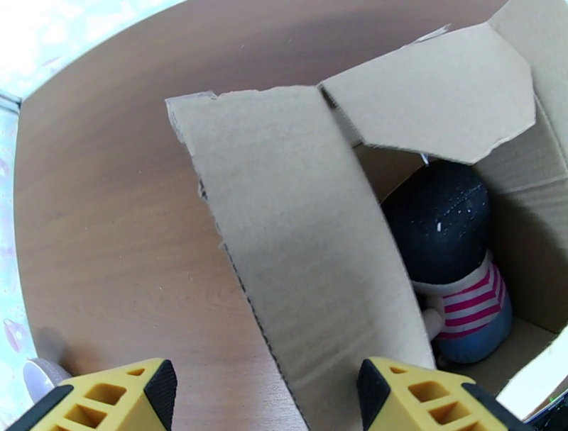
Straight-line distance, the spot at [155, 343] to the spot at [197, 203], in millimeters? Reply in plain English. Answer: The vector from the spot at [155, 343] to the spot at [197, 203] has a length of 170 millimeters.
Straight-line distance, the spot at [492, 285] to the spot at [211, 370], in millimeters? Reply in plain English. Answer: The vector from the spot at [492, 285] to the spot at [211, 370] has a length of 289 millimeters.
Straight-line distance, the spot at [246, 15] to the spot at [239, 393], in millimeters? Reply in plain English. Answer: The vector from the spot at [246, 15] to the spot at [239, 393] has a length of 451 millimeters.
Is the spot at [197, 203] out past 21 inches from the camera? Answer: No.
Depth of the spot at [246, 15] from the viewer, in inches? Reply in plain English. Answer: Looking through the camera, the spot at [246, 15] is about 12.2 inches away.
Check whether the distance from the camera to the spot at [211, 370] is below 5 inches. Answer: No.
